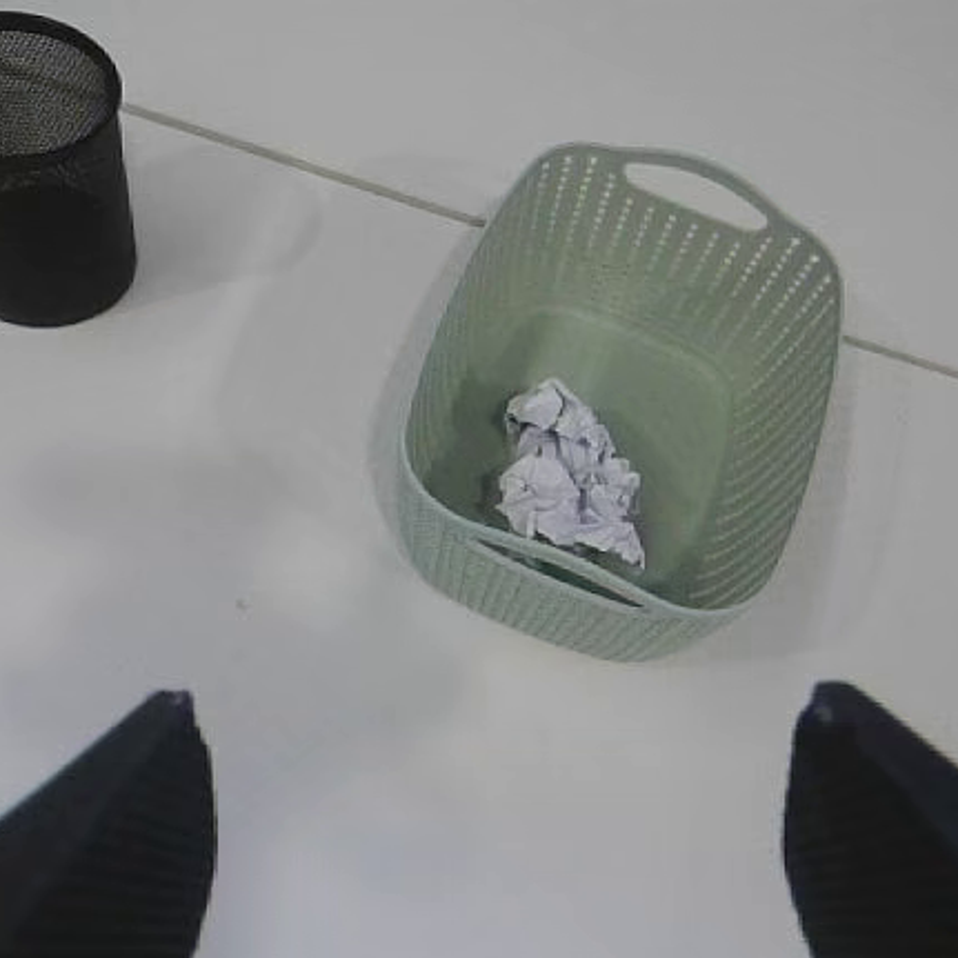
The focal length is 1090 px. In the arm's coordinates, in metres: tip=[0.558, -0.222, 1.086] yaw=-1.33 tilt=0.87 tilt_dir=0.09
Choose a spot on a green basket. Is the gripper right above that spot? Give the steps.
Green basket: pixel (692, 325)
Going straight down, the gripper lands at: (339, 912)
Offset right in the image ≈ 0.161 m
Offset up in the image ≈ 0.269 m
Image right, in the arm's axes = (cos(yaw), sin(yaw)) = (cos(-1.33), sin(-1.33)) = (0.238, -0.971)
Image up, in the arm's axes = (-sin(yaw), cos(yaw)) = (0.971, 0.238)
Move = offset right × image right + offset up × image up = 0.161 × (0.238, -0.971) + 0.269 × (0.971, 0.238) = (0.300, -0.092) m
Target = tip + move = (0.558, -0.222) + (0.300, -0.092) = (0.858, -0.314) m
Length of the move = √(0.300² + (-0.092)²) = 0.314 m
Lined up (within 0.02 m)? 0.314 ≥ 0.02, so no
